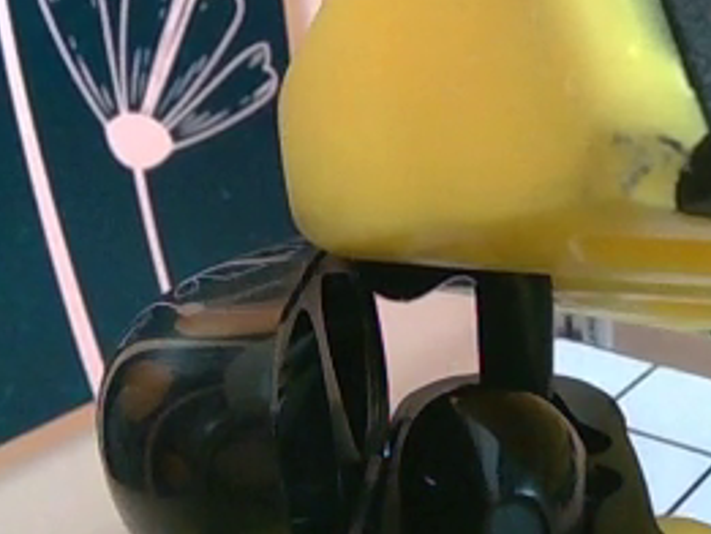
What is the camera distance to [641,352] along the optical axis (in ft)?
2.839

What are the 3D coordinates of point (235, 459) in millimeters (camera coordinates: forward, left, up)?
(67, 7, -11)

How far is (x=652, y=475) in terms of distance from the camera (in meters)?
0.678

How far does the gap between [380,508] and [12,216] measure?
52.2cm

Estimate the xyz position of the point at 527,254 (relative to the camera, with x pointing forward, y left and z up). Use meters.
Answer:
(0.068, -0.011, 0.001)

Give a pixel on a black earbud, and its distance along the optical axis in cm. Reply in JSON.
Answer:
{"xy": [513, 336], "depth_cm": 8.0}

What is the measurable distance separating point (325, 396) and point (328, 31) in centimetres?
2.6

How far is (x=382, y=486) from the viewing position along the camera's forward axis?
76mm

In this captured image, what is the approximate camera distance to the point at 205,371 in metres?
0.069

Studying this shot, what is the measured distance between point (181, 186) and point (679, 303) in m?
0.565

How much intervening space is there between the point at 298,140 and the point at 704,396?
0.731m

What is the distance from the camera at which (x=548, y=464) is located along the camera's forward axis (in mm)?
66

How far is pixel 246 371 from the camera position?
6.8cm

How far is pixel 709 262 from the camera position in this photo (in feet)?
0.213

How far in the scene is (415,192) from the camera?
2.73 inches

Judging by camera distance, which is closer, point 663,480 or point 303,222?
point 303,222

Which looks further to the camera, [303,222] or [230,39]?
[230,39]

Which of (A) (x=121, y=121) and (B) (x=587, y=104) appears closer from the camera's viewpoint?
(B) (x=587, y=104)
